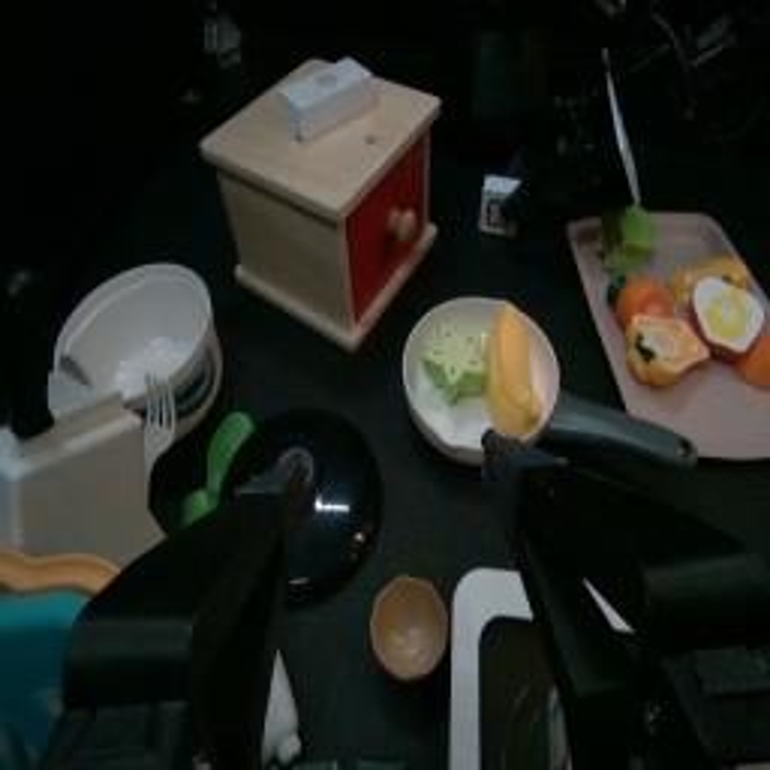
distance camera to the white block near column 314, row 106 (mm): 374
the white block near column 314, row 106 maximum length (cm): 8
